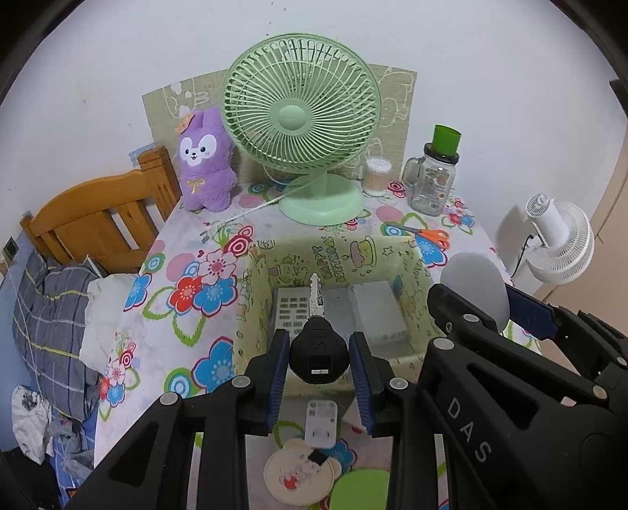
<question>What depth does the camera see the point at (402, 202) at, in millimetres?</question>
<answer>486mm</answer>
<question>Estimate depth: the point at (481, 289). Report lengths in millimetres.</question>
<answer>113mm</answer>
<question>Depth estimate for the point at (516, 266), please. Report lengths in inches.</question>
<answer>22.9in</answer>
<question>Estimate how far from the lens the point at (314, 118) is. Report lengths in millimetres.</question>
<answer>246mm</answer>
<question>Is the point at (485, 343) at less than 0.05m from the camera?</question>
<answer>no</answer>
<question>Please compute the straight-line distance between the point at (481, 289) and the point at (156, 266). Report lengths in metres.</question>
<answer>0.473m</answer>
